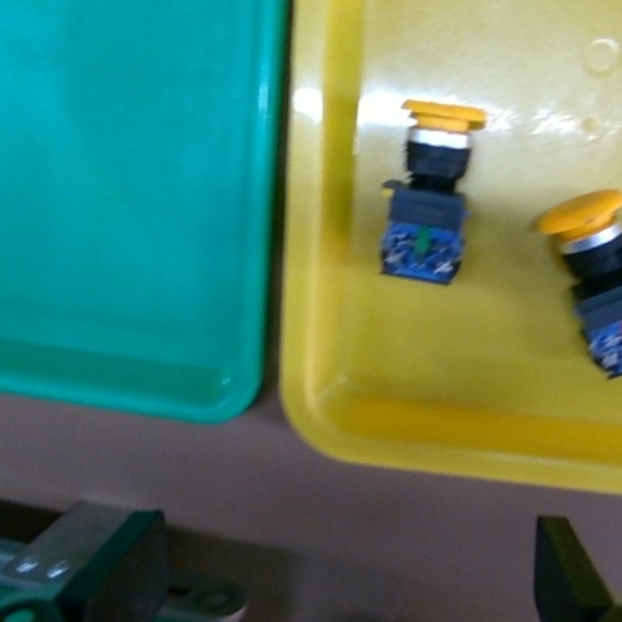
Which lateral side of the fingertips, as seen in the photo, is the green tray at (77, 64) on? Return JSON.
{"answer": "left"}
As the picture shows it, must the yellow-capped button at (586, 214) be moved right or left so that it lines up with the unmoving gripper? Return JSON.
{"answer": "left"}
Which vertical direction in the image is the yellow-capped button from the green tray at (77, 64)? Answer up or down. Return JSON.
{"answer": "down"}
